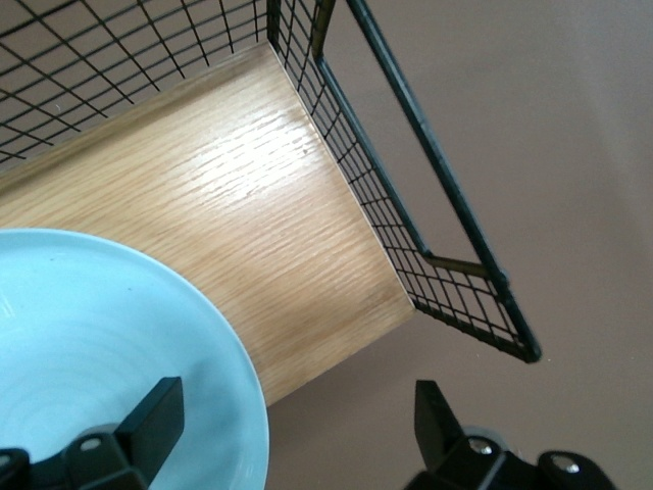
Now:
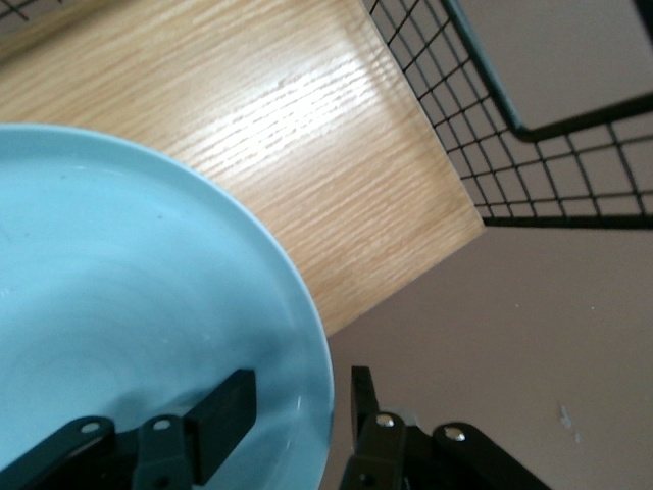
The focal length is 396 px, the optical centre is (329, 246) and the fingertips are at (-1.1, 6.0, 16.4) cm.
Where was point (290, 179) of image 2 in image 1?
[252, 270]
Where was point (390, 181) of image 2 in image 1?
[336, 272]
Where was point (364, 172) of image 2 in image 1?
[314, 265]
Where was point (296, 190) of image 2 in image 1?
[257, 279]
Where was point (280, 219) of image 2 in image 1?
[243, 303]
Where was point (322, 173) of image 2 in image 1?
[280, 265]
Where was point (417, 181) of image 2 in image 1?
[359, 273]
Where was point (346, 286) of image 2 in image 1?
[296, 357]
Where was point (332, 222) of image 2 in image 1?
[286, 305]
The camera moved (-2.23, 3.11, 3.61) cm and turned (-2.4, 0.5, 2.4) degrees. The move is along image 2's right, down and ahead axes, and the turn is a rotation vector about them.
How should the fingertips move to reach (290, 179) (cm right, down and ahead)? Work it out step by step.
Same point in image 1: (252, 270)
Lens distortion: small
Without the rotation = (252, 270) rotated by (2.4, -0.5, -2.4) degrees = (249, 257)
Shift in y = 257 - 179 = 78 px
Pixels from centre = 257 - 246 = 11 px
Depth = (focal length * move down - pixels from centre * move ahead) / shift = (396 * 3.11 - 11 * 3.61) / 78 = (1231.56 - 39.71) / 78 = 1191.85 / 78 = 15.3 cm
Right of the camera = (x - centre x) * depth / focal length = (290 - 329) * 15.3 / 396 = -1.5 cm
Down from the camera = (y - centre y) * depth / focal length = (179 - 246) * 15.3 / 396 = -2.6 cm
Offset = (right, down, depth) - fingertips = (-1.5, -2.6, 15.3) - (-1.1, 6.0, 16.4) = (-0.4, -8.6, -1.1) cm
Between the fingers? no
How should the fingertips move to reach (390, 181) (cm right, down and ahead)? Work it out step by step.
Same point in image 1: (336, 272)
Lens distortion: small
Without the rotation = (336, 272) rotated by (2.4, -0.5, -2.4) degrees = (333, 255)
Shift in y = 255 - 181 = 74 px
Pixels from centre = 255 - 246 = 9 px
Depth = (focal length * move down - pixels from centre * move ahead) / shift = (396 * 3.11 - 9 * 3.61) / 74 = (1231.56 - 32.49) / 74 = 1199.07 / 74 = 16.2 cm
Right of the camera = (x - centre x) * depth / focal length = (390 - 329) * 16.2 / 396 = 2.5 cm
Down from the camera = (y - centre y) * depth / focal length = (181 - 246) * 16.2 / 396 = -2.7 cm
Offset = (right, down, depth) - fingertips = (2.5, -2.7, 16.2) - (-1.1, 6.0, 16.4) = (3.6, -8.7, -0.2) cm
Between the fingers? no
